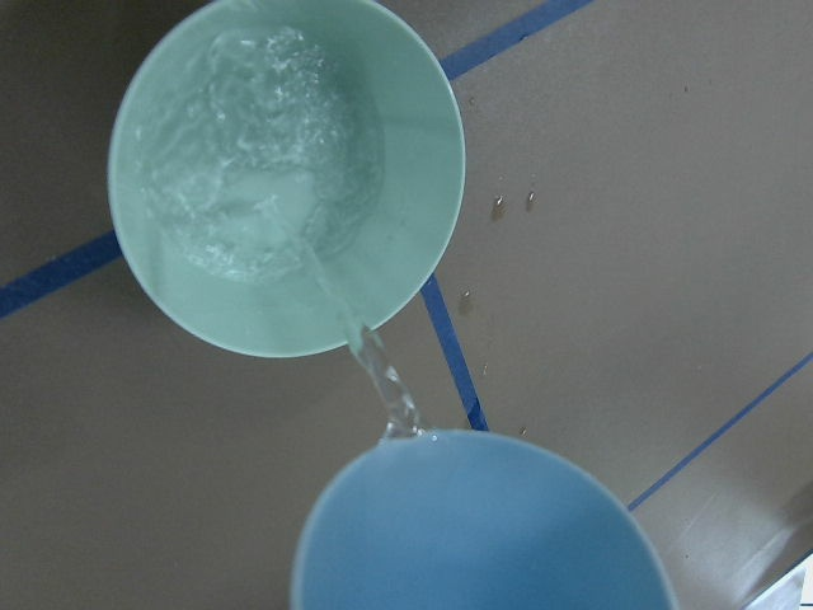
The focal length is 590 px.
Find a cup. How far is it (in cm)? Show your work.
Pixel: (281, 121)
Edge pixels: (109, 178), (463, 178)
Size in pixels = 463 - 109 = 354 px
Real size ~ 11.8 cm
Depth = focal length * real size / size in pixels = 590 * 11.8 / 354 = 19.7 cm
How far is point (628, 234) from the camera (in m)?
0.345
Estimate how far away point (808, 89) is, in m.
0.378
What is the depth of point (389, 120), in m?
0.223
